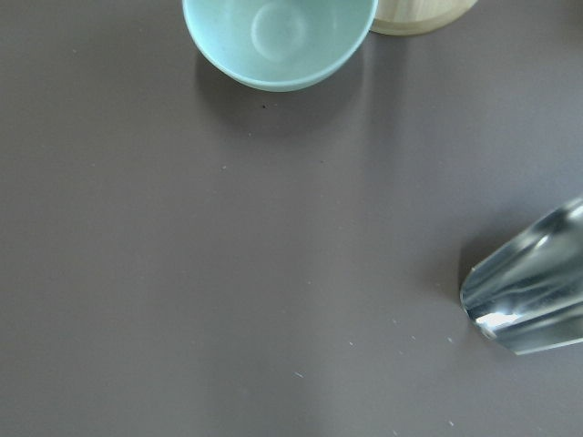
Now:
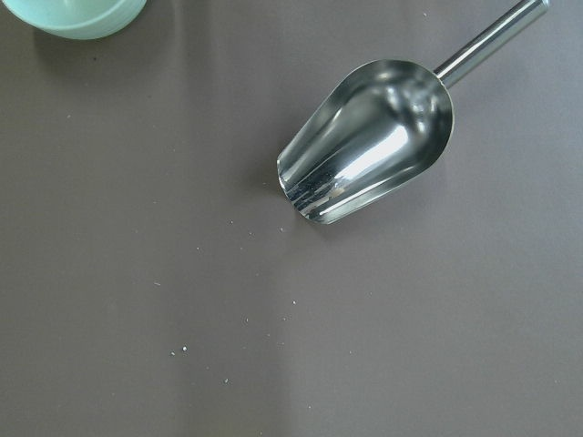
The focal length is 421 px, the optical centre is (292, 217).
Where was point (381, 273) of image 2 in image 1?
[554, 410]
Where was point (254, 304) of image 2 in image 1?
[406, 418]
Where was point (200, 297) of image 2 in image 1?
[346, 398]
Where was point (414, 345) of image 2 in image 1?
out of view
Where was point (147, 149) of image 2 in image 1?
[309, 221]
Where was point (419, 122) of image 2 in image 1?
out of view
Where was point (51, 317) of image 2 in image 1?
[173, 389]
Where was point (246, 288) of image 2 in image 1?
[399, 398]
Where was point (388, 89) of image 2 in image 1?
out of view
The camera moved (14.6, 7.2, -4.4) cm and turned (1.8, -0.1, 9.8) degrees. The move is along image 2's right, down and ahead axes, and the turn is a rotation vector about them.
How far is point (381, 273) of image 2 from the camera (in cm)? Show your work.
Match in image 1: (554, 410)
Lens distortion: small
Without the rotation = (554, 410) rotated by (-1.8, 0.1, -9.8) degrees = (589, 378)
Parallax in x = 589 − 381 = 208 px
Pixels from centre = 589 − 292 = 297 px
Depth = (focal length × move right − pixels from centre × move ahead) ÷ parallax = (421 × 14.6 − 297 × (-4.4)) ÷ 208 = (6146.6 − (-1306.8)) ÷ 208 = 7453.4 ÷ 208 = 35.8 cm
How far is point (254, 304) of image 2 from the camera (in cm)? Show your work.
Match in image 1: (406, 418)
Lens distortion: small
Without the rotation = (406, 418) rotated by (-1.8, 0.1, -9.8) degrees = (443, 412)
Parallax in x = 443 − 254 = 189 px
Pixels from centre = 443 − 292 = 151 px
Depth = (focal length × move right − pixels from centre × move ahead) ÷ parallax = (421 × 14.6 − 151 × (-4.4)) ÷ 189 = (6146.6 − (-664.4)) ÷ 189 = 6811 ÷ 189 = 36.0 cm
